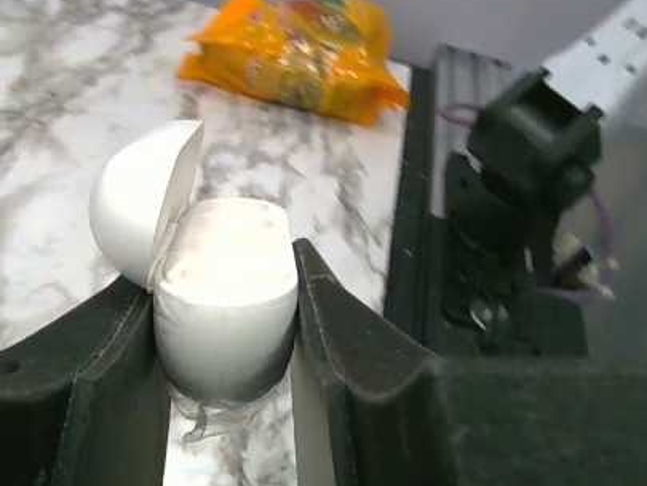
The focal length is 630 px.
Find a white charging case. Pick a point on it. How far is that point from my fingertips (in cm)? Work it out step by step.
Where the fingertips would meet: at (233, 254), depth ≈ 14.9 cm
White charging case: at (214, 259), depth ≈ 10.5 cm
Ahead = object depth − fingertip depth = 10.5 − 14.9 = -4.4 cm
Right of the fingertips ≈ -0.1 cm
Down from the fingertips ≈ -0.5 cm
Total distance = √(ahead² + right² + down²) = √((-4.4)² + (-0.1)² + (-0.5)²) = 4.4 cm
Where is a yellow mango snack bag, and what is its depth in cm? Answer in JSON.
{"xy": [310, 55], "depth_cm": 59.1}
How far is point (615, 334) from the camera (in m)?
0.488
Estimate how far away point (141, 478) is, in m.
0.097
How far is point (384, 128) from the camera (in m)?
0.631
